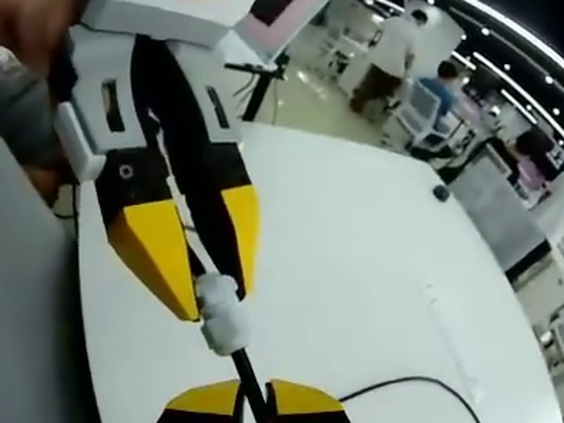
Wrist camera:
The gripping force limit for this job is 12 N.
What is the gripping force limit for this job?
12 N
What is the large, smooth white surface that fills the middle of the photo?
A tabletop
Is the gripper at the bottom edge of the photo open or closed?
It looks closed, or nearly so, around a black cable.
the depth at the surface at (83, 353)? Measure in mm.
approx. 250 mm
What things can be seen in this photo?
Yellow-tipped grippers, a white fitting, a black cable, a white table, chairs and people
